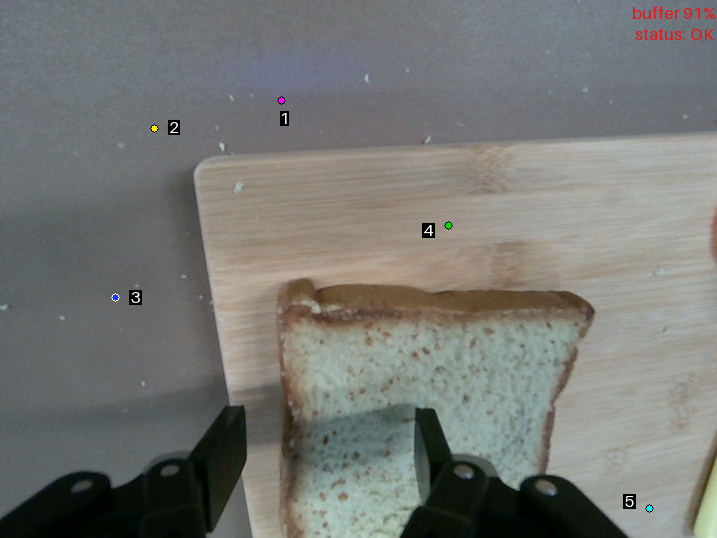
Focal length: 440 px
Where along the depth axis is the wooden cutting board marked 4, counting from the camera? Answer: about 15.8 cm
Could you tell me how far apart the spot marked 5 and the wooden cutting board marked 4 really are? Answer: about 20.8 cm
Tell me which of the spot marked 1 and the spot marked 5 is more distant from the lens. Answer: the spot marked 5
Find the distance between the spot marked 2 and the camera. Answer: about 14.0 cm
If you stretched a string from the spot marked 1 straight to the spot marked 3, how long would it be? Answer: about 9.1 cm
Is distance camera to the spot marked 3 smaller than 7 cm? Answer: nope
